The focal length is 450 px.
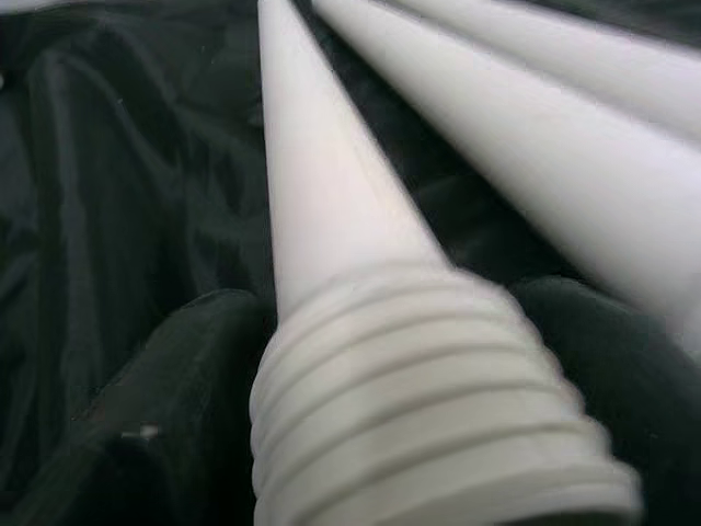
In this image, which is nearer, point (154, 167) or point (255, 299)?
point (255, 299)

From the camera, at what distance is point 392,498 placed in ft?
0.16

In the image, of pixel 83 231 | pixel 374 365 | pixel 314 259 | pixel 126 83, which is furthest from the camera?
pixel 126 83

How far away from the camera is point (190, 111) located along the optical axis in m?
0.20

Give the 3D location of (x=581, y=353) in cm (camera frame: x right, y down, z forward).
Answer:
(3.5, 1.5, 6.7)

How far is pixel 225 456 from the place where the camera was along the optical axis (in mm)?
62

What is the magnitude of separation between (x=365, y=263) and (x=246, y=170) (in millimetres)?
105

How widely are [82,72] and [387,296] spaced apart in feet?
0.75

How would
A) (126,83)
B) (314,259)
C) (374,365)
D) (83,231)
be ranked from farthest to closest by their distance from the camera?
(126,83) > (83,231) > (314,259) > (374,365)

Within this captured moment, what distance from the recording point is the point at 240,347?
7.3 centimetres

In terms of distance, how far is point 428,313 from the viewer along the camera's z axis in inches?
2.38

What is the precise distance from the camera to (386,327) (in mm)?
60

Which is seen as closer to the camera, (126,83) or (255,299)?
(255,299)

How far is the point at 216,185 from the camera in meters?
0.16

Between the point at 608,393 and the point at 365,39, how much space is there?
0.20 metres

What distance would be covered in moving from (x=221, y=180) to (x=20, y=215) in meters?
0.07

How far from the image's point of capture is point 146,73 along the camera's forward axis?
0.23 metres

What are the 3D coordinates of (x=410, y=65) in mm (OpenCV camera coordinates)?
(25, -76, 177)

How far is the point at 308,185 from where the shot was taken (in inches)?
4.06

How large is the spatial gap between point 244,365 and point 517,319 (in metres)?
0.04

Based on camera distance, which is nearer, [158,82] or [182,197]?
[182,197]

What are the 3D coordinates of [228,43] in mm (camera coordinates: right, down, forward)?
(-73, -128, 267)
